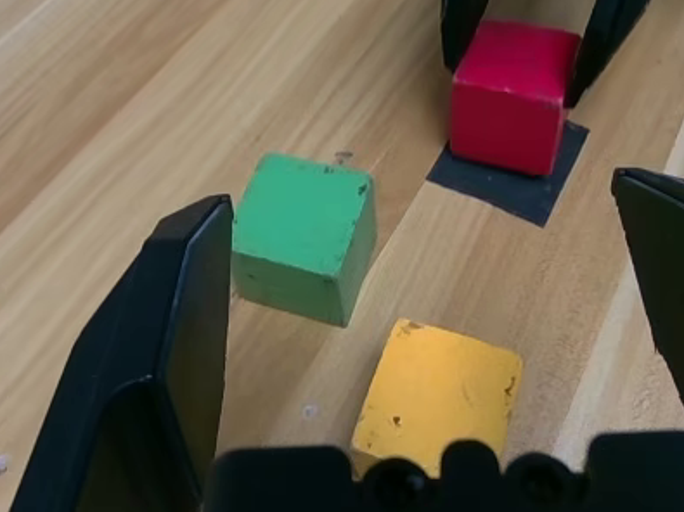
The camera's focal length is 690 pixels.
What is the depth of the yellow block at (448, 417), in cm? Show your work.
Physical size ≈ 3.9 cm
Endpoints: (367, 389), (506, 437)
Apparent size = sqrt((506 - 367)^2 + (437 - 389)^2) = 147 px
Depth = focal length * physical size / apparent size = 690 * 3.9 / 147 = 18.3 cm
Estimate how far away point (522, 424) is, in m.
0.22
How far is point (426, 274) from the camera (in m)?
0.25
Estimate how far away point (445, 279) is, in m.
0.25
